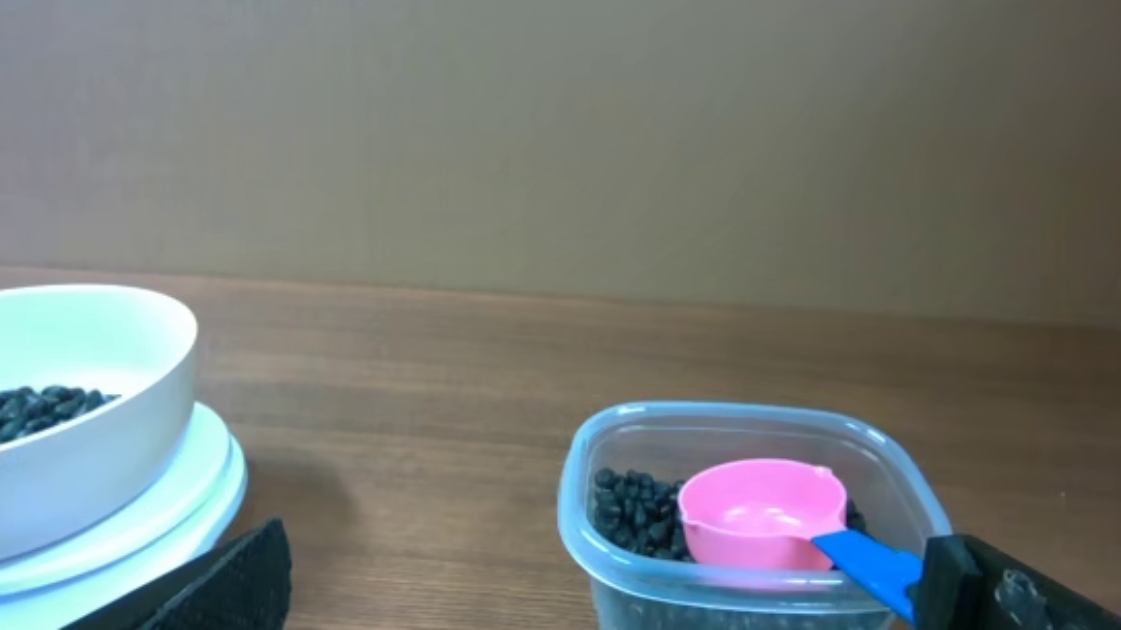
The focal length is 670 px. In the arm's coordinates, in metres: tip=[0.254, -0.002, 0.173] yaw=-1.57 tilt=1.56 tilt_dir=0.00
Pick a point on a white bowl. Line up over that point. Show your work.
White bowl: at (77, 337)
Going straight down, the gripper lands: below the picture
Offset right in the picture ≈ -0.289 m
Offset up in the picture ≈ 0.249 m
Picture right, in the arm's axes = (cos(yaw), sin(yaw)) = (cos(-1.57), sin(-1.57)) = (0.001, -1.000)
Picture up, in the arm's axes = (-sin(yaw), cos(yaw)) = (1.000, 0.001)
Move = offset right × picture right + offset up × picture up = -0.289 × (0.001, -1.000) + 0.249 × (1.000, 0.001) = (0.249, 0.289) m
Target = tip + move = (0.254, -0.002) + (0.249, 0.289) = (0.503, 0.287) m
Distance to move = √(0.249² + 0.289²) = 0.381 m
Lined up before the move (within 0.02 m)? 0.381 ≥ 0.02, so no
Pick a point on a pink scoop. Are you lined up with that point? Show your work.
Pink scoop: at (760, 505)
Going straight down, the gripper lands: below the picture
Offset right in the picture ≈ 0.079 m
Offset up in the picture ≈ 0.187 m
Picture right, in the arm's axes = (cos(yaw), sin(yaw)) = (cos(-1.57), sin(-1.57)) = (0.001, -1.000)
Picture up, in the arm's axes = (-sin(yaw), cos(yaw)) = (1.000, 0.001)
Move = offset right × picture right + offset up × picture up = 0.079 × (0.001, -1.000) + 0.187 × (1.000, 0.001) = (0.187, -0.079) m
Target = tip + move = (0.254, -0.002) + (0.187, -0.079) = (0.441, -0.081) m
Distance to move = √(0.187² + (-0.079)²) = 0.203 m
Lined up (within 0.02 m)? 0.203 ≥ 0.02, so no
